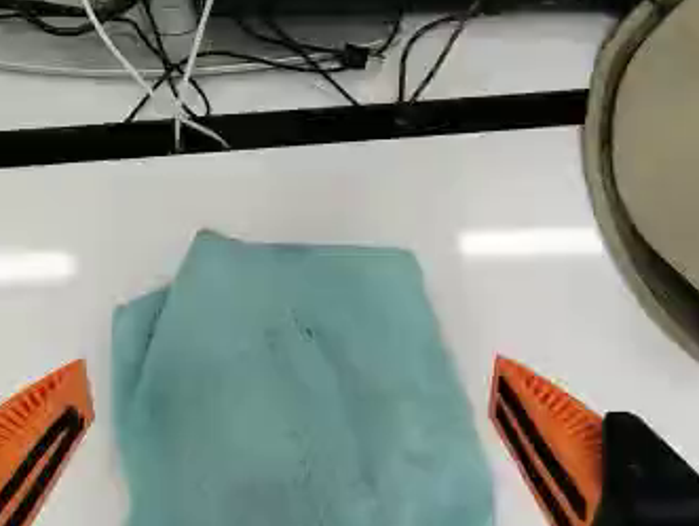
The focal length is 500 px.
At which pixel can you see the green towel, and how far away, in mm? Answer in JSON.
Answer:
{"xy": [307, 431], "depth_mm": 264}

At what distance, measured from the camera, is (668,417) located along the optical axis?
0.331m

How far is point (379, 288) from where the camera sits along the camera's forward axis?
31.7 centimetres

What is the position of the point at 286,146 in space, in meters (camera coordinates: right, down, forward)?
(-0.047, -0.085, 0.364)

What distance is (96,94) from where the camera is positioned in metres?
0.344

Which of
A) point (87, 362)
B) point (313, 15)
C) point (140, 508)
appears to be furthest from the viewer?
point (313, 15)

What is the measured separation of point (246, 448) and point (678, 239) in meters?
0.293

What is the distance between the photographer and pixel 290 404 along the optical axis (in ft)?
0.872

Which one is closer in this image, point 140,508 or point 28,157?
point 140,508

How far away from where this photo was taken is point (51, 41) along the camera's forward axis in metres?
0.342

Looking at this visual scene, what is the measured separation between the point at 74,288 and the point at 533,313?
296 millimetres

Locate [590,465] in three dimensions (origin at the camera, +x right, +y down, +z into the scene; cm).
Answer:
(5.7, 4.9, 13.0)

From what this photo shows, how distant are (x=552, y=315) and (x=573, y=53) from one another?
203mm

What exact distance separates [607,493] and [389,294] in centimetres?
20.1

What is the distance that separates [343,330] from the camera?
0.298 meters

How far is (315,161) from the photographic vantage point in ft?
1.165

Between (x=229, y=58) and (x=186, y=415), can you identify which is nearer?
(x=186, y=415)

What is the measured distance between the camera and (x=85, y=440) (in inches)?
11.08
